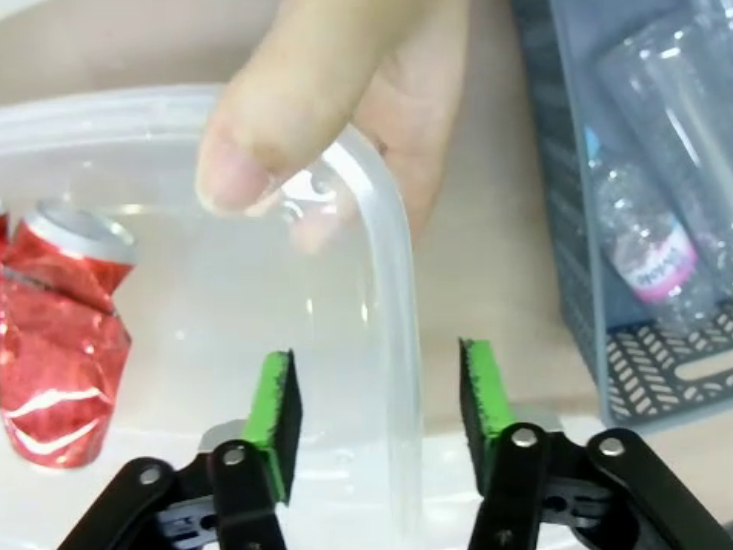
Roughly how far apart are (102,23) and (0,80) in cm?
10.5

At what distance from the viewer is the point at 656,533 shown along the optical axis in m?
0.080

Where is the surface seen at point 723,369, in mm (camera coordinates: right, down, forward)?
(306, 84, 406)

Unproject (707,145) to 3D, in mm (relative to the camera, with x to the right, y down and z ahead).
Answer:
(249, -92, 346)

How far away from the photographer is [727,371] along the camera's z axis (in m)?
0.314

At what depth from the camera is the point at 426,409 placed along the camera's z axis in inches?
16.94

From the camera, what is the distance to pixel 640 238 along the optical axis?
336 millimetres

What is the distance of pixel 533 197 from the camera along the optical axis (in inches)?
14.59

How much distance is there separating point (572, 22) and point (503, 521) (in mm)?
342

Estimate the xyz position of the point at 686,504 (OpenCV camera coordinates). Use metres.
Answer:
(0.058, 0.042, 0.084)

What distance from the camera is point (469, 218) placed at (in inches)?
14.89

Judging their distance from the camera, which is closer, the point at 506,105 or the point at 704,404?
the point at 704,404

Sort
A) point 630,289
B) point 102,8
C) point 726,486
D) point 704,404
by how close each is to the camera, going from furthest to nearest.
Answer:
point 726,486 → point 630,289 → point 102,8 → point 704,404

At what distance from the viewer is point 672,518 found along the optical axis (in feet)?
0.266

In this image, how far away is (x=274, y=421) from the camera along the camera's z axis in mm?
121

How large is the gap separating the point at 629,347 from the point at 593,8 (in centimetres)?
24.1

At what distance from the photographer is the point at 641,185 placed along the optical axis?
34.5 cm

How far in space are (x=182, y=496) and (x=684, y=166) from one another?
38.4cm

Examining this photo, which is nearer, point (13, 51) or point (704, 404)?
point (704, 404)

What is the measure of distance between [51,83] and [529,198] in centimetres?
36.3

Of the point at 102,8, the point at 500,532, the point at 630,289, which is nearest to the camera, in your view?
the point at 500,532

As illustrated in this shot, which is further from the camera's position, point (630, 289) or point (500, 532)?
point (630, 289)

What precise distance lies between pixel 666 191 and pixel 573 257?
0.099m
